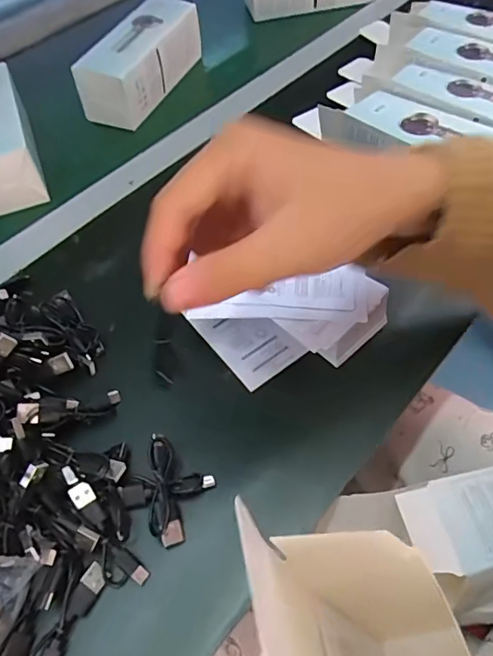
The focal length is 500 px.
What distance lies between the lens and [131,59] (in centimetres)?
49.3

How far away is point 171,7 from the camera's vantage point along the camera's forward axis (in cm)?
54.2

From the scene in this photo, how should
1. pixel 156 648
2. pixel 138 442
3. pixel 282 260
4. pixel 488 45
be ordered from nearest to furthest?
pixel 282 260 → pixel 156 648 → pixel 138 442 → pixel 488 45

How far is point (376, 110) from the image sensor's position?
41.5 centimetres

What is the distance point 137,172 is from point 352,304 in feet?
0.841

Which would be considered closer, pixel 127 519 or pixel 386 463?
pixel 127 519

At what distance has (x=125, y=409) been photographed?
1.126 ft

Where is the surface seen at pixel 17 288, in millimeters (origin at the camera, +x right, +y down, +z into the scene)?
(-181, -31, 395)

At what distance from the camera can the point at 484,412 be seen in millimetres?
478

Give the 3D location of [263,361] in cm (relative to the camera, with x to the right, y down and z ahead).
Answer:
(1.2, 2.4, 35.9)

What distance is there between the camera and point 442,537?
313mm

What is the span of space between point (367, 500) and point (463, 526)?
2.62 inches

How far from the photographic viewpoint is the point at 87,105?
52.0cm

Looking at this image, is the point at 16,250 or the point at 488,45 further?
the point at 488,45

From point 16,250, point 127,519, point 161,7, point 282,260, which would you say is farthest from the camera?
point 161,7

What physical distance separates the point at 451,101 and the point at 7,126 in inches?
15.24

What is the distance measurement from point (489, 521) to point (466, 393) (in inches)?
38.37

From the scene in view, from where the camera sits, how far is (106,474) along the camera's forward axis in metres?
0.291

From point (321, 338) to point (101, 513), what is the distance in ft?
0.558

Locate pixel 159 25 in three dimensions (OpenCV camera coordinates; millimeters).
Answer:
(-92, -320, 524)

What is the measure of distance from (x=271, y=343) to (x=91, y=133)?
0.328 m

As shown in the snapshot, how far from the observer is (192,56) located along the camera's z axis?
1.879 ft

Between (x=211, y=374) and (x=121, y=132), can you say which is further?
(x=121, y=132)
